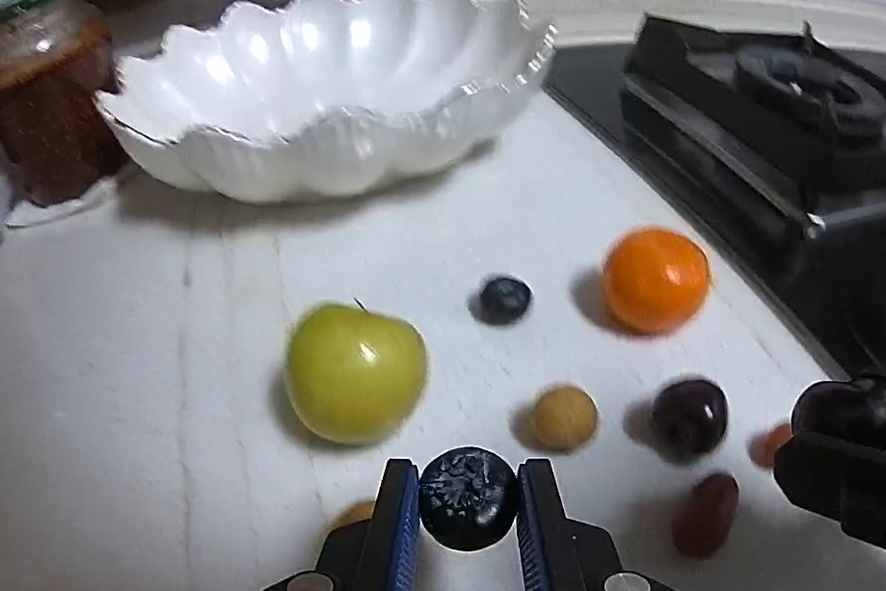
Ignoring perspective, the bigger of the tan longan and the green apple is the green apple.
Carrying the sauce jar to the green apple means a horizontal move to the right in the frame.
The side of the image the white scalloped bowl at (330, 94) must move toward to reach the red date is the right.
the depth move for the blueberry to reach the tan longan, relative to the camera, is farther
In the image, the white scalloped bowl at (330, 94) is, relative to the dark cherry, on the left.
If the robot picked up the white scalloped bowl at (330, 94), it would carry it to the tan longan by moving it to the right in the frame.
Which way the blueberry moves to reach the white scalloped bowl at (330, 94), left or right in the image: left.
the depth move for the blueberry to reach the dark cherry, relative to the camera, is farther
